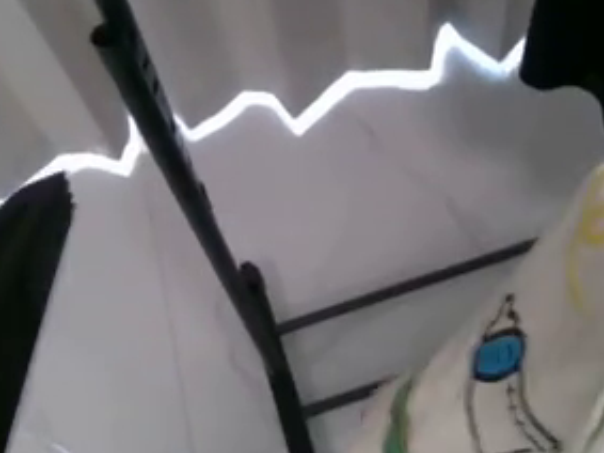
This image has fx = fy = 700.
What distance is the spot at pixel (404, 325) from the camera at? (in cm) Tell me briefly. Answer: Around 110.4 cm.
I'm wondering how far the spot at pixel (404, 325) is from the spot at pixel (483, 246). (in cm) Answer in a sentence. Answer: They're about 19.3 cm apart.
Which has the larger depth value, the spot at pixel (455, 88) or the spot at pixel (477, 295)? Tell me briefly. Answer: The spot at pixel (455, 88).
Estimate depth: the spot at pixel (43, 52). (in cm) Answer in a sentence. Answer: I'd estimate 102.6 cm.
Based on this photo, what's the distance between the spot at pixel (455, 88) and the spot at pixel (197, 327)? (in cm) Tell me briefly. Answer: Estimated: 64.5 cm.
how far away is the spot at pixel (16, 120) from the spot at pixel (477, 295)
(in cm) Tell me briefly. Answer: 80.8 cm
